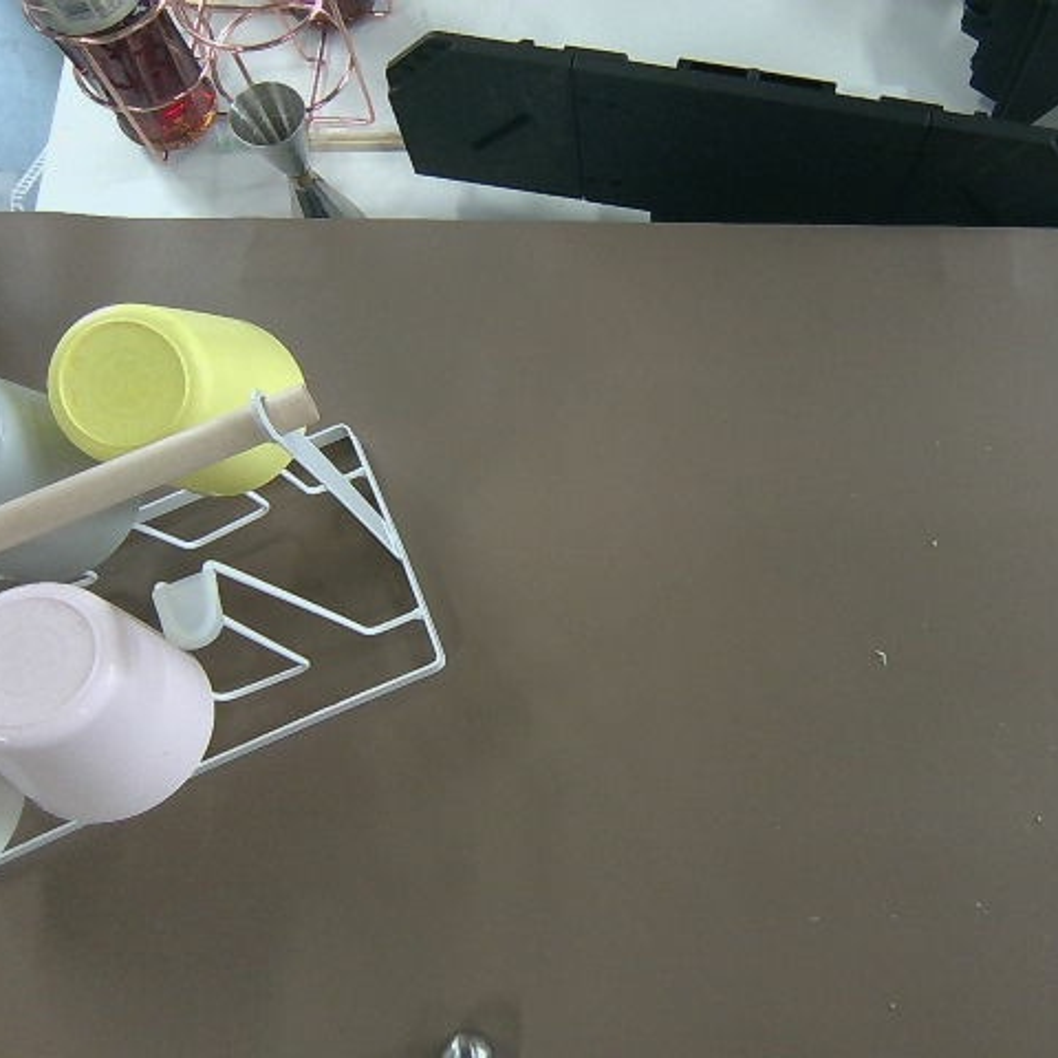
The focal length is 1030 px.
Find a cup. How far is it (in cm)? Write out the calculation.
Pixel: (76, 699)
Edge pixels: (16, 783), (132, 615)
Span in the image = sqrt((132 - 16)**2 + (783 - 615)**2) = 204 px
Real span ~ 6.9 cm
Depth = focal length * real span / span in the image = 1030 * 6.9 / 204 = 34.8 cm
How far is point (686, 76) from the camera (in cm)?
52.1
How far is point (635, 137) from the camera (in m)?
0.56
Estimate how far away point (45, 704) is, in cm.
32.7
